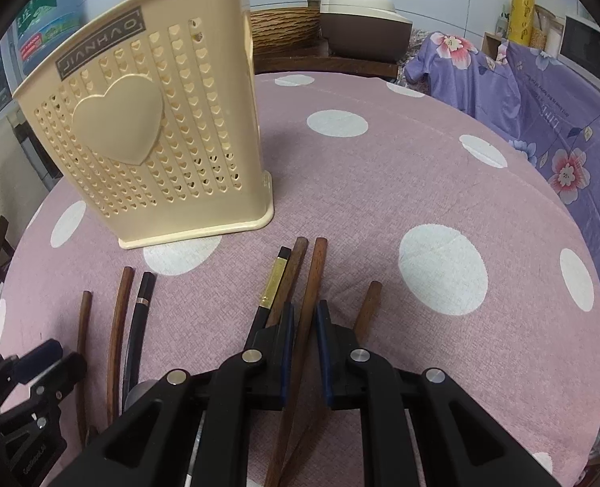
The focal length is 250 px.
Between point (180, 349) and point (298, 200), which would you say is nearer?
point (180, 349)

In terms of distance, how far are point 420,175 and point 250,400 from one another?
0.207m

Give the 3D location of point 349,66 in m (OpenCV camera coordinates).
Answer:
(0.120, -0.437, 0.484)

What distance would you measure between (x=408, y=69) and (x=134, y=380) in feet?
2.388

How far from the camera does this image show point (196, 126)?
99 millimetres

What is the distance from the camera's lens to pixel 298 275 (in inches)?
5.60

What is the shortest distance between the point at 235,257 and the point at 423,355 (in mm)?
126

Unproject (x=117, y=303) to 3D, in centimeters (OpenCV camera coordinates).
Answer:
(-12.4, 4.0, 13.0)

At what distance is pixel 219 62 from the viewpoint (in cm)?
7.5

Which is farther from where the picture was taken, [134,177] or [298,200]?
[298,200]

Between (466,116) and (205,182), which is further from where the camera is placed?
(466,116)

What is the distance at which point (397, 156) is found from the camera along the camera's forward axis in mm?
208

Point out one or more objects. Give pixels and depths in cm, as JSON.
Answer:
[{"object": "gold-banded black chopstick", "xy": [274, 279], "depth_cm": 13.6}, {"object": "cream perforated utensil holder", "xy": [144, 148], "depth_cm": 10.0}, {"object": "brown chopstick", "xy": [315, 268], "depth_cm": 14.0}]

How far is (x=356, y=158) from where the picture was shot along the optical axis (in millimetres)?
207

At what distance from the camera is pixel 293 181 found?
191 mm

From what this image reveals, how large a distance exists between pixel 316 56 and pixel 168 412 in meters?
0.684

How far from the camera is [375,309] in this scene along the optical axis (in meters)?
0.128

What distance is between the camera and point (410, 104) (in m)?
0.290
